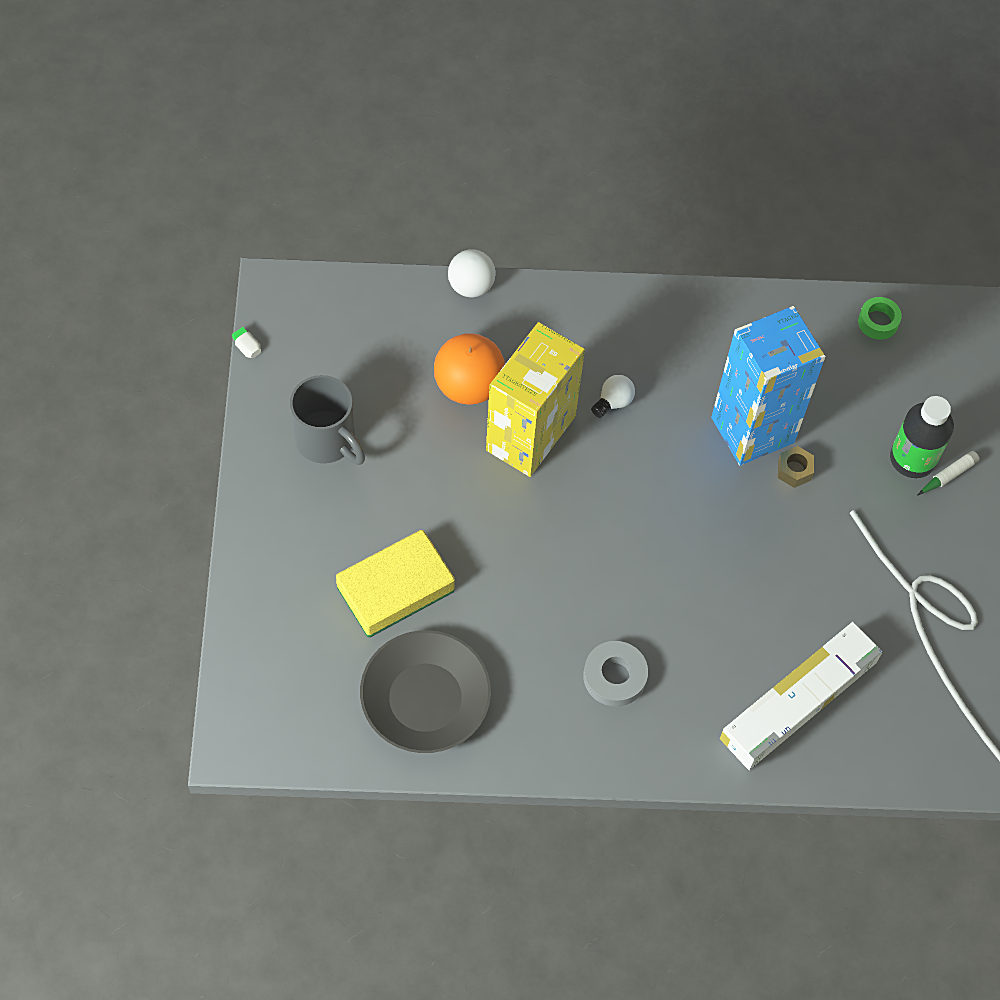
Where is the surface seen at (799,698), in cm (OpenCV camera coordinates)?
(32.1, 21.3, 208.2)

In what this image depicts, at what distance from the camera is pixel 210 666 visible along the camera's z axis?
2114 millimetres

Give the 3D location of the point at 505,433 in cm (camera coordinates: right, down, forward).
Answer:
(0.6, -7.5, 217.7)

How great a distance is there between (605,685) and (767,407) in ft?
1.16

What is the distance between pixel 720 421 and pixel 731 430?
2.7 centimetres

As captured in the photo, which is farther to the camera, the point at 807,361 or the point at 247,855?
the point at 247,855

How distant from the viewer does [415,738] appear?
2074 millimetres

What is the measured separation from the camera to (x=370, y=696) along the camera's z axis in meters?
2.09

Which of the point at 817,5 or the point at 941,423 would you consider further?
the point at 817,5

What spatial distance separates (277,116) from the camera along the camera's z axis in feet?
11.85

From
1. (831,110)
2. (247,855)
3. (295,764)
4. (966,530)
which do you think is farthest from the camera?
(831,110)

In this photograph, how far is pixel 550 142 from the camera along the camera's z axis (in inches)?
141.89

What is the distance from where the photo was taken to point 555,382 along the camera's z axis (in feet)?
6.92

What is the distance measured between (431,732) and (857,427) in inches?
24.57

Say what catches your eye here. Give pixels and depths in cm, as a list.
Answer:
- plug [246,343]: 227.7 cm
- box [534,398]: 209.8 cm

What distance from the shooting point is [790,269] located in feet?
11.47

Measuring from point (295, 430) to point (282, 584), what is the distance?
0.18 m

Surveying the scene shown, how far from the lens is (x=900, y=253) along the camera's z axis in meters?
3.52
